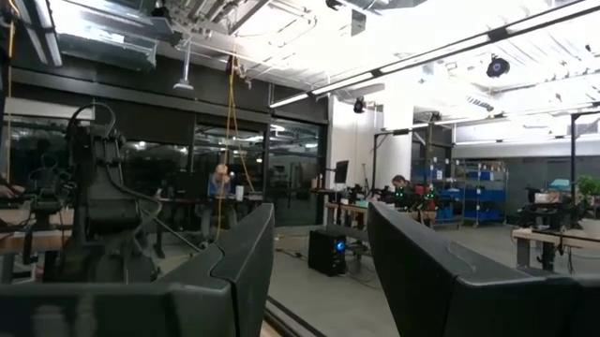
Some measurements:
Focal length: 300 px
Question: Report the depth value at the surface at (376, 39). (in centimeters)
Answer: 359.0 cm

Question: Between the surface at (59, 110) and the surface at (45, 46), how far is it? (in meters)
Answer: 0.908 m

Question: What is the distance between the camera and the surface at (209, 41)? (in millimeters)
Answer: 4041 mm

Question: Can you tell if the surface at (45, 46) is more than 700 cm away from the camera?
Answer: Nope

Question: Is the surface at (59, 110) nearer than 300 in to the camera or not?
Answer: Yep

